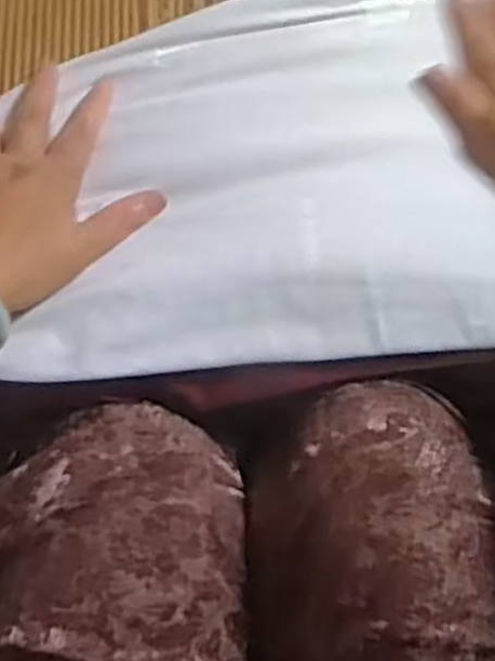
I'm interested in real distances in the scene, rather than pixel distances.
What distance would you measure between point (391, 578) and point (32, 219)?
0.935 feet

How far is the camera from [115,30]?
568mm

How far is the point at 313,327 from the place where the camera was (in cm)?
49.2

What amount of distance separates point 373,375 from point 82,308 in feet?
0.575

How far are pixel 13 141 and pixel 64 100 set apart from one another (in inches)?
1.68

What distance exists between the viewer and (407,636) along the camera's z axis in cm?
48.8

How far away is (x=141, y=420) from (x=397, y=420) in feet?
0.495

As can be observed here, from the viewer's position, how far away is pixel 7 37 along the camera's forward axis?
0.573 meters

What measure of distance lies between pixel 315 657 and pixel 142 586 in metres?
0.105

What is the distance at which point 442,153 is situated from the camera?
50.6 cm

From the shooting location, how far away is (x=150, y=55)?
0.538 metres

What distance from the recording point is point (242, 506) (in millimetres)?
568

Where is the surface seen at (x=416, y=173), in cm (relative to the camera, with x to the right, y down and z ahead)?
(10.5, -9.7, 50.4)

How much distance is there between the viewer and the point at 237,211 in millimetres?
511

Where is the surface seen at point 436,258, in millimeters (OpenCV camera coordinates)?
(113, -43, 491)

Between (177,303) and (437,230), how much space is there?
16.1 centimetres

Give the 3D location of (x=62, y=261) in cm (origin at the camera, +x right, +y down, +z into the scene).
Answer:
(-10.3, -4.1, 48.0)

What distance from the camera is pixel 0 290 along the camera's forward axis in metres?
0.458
